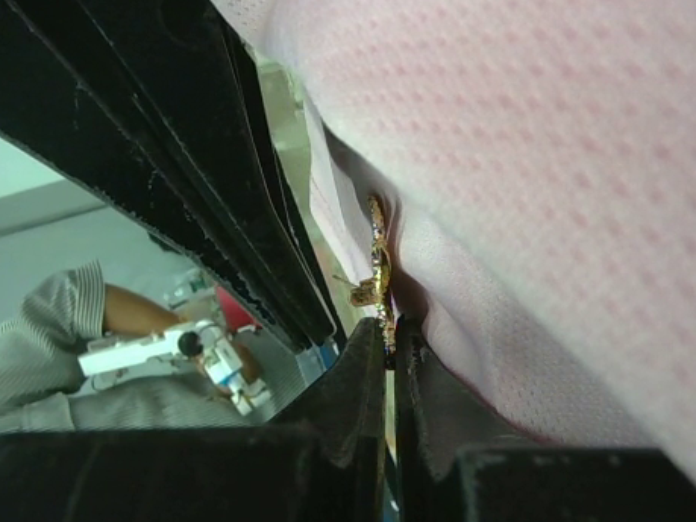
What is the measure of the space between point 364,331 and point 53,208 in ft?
9.715

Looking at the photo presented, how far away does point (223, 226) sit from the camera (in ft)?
0.402

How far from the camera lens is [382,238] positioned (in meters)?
0.126

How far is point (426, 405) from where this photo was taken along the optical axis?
0.287 feet

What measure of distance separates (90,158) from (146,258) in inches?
108.79

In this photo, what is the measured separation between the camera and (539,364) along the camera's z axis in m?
0.074

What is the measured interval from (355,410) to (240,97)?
6.0cm

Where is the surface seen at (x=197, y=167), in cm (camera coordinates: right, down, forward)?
(-2.8, -1.7, 11.3)

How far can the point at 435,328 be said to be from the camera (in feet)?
0.383

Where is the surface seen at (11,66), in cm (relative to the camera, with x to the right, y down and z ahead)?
(-4.9, -2.9, 9.0)

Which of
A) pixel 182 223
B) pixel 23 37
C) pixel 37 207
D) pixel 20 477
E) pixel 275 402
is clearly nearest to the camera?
pixel 20 477

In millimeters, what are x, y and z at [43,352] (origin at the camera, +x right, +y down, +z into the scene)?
(-570, 172, 1159)

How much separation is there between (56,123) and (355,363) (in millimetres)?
64

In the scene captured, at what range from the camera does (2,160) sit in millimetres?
2639

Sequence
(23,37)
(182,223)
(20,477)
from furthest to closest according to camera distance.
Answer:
(182,223) → (23,37) → (20,477)

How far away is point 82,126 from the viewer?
10.2cm

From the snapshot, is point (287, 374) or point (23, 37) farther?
point (287, 374)

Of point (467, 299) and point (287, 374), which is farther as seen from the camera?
point (287, 374)

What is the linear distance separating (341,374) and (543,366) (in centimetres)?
4.0

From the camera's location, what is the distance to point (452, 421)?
0.267ft

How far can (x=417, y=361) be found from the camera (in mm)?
109

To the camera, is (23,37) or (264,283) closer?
(23,37)
